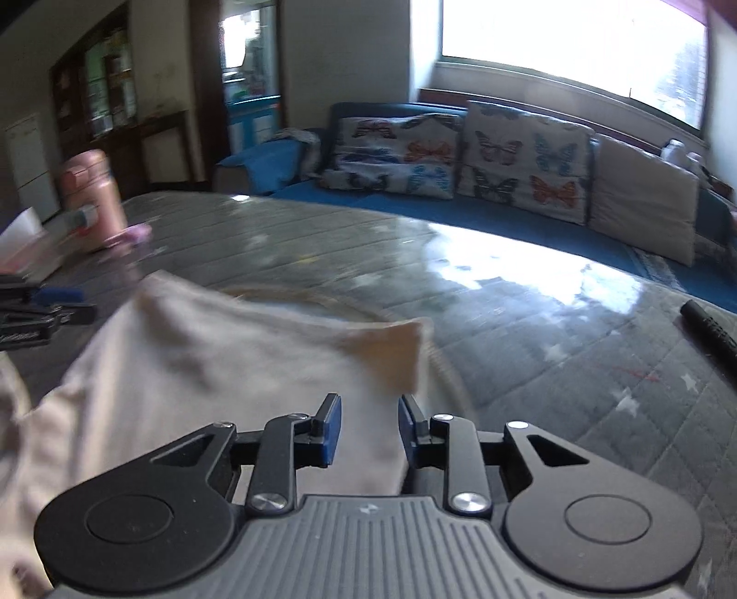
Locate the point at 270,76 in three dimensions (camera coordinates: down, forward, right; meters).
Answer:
(-2.813, 3.117, -1.132)

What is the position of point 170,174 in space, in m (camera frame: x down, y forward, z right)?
(-1.218, 2.335, -1.660)

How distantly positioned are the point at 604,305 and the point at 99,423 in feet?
1.51

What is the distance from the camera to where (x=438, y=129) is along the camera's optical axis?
136.1 cm

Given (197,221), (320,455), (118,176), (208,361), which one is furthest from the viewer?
(118,176)

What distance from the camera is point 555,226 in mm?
1227

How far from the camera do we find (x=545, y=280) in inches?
12.62

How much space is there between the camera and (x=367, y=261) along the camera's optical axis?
34.4cm

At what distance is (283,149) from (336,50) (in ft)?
2.51

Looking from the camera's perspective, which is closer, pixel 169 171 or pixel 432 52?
pixel 432 52

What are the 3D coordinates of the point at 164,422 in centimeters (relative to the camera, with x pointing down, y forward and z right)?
(6.9, 19.4, -13.7)

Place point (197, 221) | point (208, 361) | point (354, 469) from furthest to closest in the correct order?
point (197, 221) > point (208, 361) > point (354, 469)

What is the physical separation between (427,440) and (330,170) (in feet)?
5.04

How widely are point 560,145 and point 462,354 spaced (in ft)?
4.68

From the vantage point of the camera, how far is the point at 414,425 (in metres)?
0.10

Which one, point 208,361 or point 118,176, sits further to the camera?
point 118,176

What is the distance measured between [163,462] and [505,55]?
260.6 cm

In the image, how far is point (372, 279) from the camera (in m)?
0.32

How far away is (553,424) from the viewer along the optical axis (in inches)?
7.66

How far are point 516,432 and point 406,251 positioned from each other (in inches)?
11.64

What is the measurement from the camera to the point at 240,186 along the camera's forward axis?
1.24 m

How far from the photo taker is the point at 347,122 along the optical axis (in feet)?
4.91

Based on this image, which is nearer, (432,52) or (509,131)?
(509,131)
